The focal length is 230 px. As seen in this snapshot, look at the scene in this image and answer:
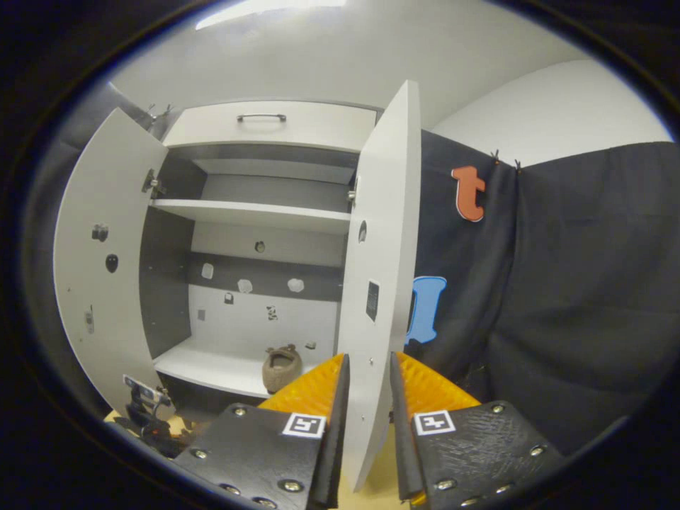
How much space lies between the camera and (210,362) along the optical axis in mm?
498

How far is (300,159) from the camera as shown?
500 mm

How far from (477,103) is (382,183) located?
2.323 meters

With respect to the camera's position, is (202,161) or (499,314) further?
(499,314)

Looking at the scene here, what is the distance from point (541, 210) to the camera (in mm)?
692

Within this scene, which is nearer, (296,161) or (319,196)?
(296,161)

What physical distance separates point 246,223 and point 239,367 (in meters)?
0.463

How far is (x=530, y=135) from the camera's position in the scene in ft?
2.921

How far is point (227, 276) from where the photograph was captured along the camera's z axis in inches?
26.27

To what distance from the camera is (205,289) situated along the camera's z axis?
65.3 centimetres

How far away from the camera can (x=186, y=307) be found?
61.7 cm

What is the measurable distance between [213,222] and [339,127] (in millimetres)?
494

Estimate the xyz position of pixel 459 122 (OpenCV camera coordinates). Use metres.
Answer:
(1.127, -1.526, 1.680)

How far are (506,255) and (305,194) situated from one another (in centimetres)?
86.2

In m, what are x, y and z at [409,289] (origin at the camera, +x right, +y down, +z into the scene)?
(0.056, 0.032, 0.177)

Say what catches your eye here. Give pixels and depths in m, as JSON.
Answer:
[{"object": "top drawer", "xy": [270, 127], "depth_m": 0.413}]

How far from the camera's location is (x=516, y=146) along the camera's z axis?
3.363 feet

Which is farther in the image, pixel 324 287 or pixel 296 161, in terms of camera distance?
pixel 324 287
